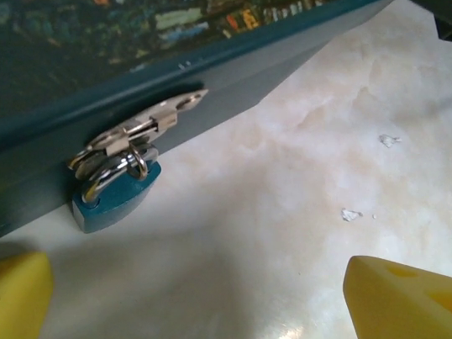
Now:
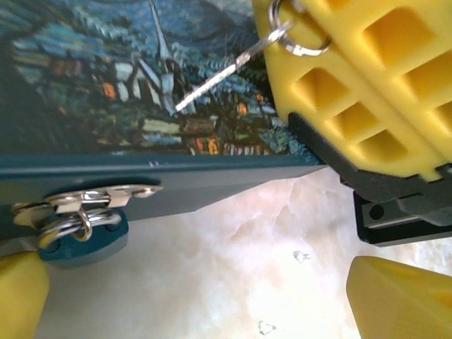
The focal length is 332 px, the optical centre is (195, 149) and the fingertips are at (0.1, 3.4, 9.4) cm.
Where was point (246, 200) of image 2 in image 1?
[311, 85]
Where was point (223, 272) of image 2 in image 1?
[292, 161]
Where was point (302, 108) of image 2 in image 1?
out of view
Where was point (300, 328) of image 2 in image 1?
[394, 214]
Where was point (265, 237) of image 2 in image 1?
[341, 123]
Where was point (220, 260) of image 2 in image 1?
[287, 149]
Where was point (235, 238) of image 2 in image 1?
[303, 126]
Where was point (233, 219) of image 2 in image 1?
[298, 107]
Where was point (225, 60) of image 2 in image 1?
out of view
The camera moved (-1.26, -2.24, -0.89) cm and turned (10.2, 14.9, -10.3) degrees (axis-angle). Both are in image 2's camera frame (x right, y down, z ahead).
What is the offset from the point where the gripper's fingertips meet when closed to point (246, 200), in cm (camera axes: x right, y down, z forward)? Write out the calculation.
Match in image 1: (311, 85)
Lens distortion: small
With the camera's turn undone = (311, 85) rotated by (-10.2, -14.9, 10.3) degrees = (223, 159)
Shift in y = 159 − 200 = -41 px
Pixels from centre = 159 − 149 = 10 px
Depth = (focal length × move down − pixels from centre × move ahead) / shift = (332 × (-2.24) − 10 × (-0.89)) / (-41) = (-743.68 − (-8.9)) / (-41) = -734.78 / (-41) = 17.9 cm
Right of the camera = (x − centre x) × depth / focal length = (246 − 195) × 17.9 / 332 = 2.7 cm
Down from the camera = (y − centre y) × depth / focal length = (200 − 149) × 17.9 / 332 = 2.7 cm
From the fingertips = (right, down, depth) − fingertips = (2.7, 2.7, 17.9) − (0.1, 3.4, 9.4) = (2.6, -0.7, 8.5) cm
Between the fingers? no
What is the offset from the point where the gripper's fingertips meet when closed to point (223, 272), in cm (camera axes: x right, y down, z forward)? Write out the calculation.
Match in image 1: (292, 161)
Lens distortion: small
With the camera's turn undone = (292, 161) rotated by (-10.2, -14.9, 10.3) degrees = (196, 229)
Shift in y = 229 − 272 = -43 px
Pixels from centre = 229 − 149 = 80 px
Depth = (focal length × move down − pixels from centre × move ahead) / shift = (332 × (-2.24) − 80 × (-0.89)) / (-43) = (-743.68 − (-71.2)) / (-43) = -672.48 / (-43) = 15.6 cm
Right of the camera = (x − centre x) × depth / focal length = (223 − 195) × 15.6 / 332 = 1.3 cm
Down from the camera = (y − centre y) × depth / focal length = (272 − 149) × 15.6 / 332 = 5.8 cm
From the fingertips = (right, down, depth) − fingertips = (1.3, 5.8, 15.6) − (0.1, 3.4, 9.4) = (1.2, 2.4, 6.2) cm
Between the fingers? no
